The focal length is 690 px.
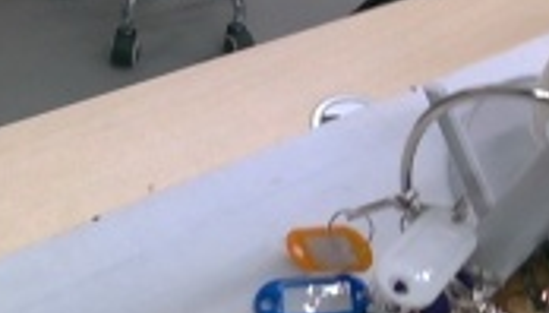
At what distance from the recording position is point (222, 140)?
0.36 meters

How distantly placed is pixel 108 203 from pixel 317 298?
0.11 m

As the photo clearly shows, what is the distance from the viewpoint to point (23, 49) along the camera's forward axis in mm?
1228

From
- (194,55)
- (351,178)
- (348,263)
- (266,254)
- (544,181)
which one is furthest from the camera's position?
(194,55)

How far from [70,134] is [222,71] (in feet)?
0.33

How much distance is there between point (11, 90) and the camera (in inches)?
45.81

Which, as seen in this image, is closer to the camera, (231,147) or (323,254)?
(323,254)

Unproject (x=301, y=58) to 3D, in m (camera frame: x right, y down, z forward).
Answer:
(0.016, -0.061, 0.427)

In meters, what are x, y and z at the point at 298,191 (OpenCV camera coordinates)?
(0.011, 0.017, 0.336)

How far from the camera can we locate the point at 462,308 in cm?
24.6

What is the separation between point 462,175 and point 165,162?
155 millimetres

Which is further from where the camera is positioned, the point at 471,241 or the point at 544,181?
the point at 471,241

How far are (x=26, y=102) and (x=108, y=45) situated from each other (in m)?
0.20

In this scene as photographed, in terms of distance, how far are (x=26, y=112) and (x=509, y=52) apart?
894 millimetres

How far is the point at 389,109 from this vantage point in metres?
0.39

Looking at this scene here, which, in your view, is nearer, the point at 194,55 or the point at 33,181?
the point at 33,181

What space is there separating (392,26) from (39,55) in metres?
0.92

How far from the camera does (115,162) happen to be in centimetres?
33.4

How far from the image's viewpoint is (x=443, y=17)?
490mm

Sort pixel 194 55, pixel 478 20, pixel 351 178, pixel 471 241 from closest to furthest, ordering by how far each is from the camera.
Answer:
1. pixel 471 241
2. pixel 351 178
3. pixel 478 20
4. pixel 194 55

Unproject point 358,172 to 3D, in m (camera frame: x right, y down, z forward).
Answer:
(0.042, 0.008, 0.353)

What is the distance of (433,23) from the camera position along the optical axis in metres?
0.48

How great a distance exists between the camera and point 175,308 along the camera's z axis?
11.09 inches
